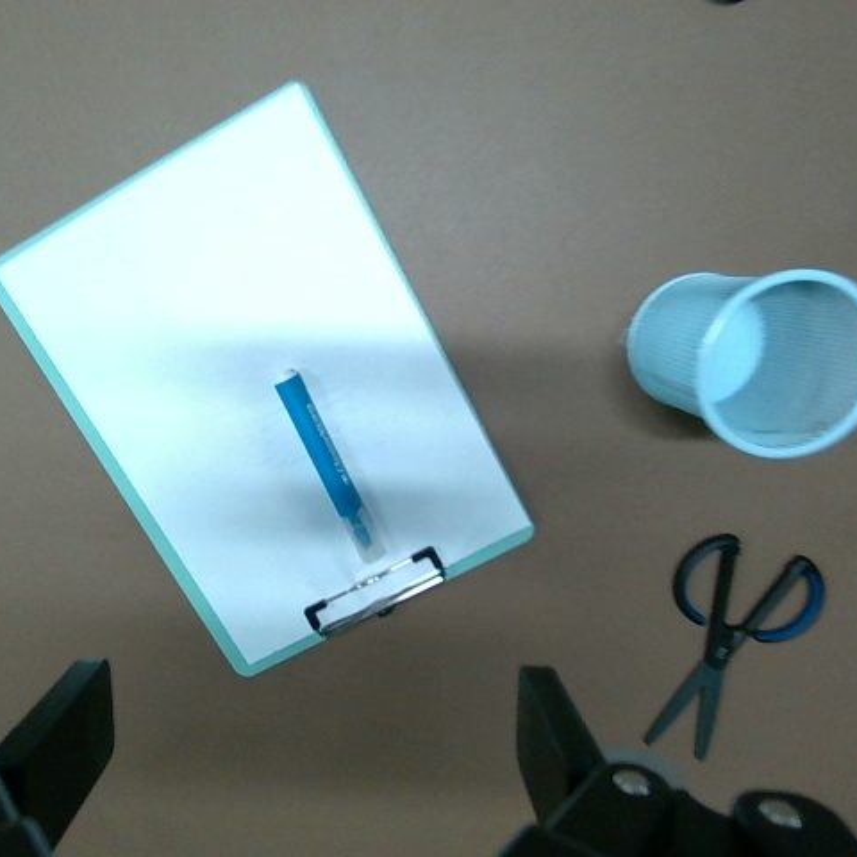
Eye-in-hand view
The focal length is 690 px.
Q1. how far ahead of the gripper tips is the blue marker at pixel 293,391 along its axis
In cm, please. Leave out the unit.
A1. 25.6

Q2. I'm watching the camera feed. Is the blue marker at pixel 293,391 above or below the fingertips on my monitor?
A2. above

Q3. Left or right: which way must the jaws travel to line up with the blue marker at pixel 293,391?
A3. left

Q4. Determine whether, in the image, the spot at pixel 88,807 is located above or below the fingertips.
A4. below

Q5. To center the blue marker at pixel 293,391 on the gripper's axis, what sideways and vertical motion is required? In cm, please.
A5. left: 3.0 and up: 5.4

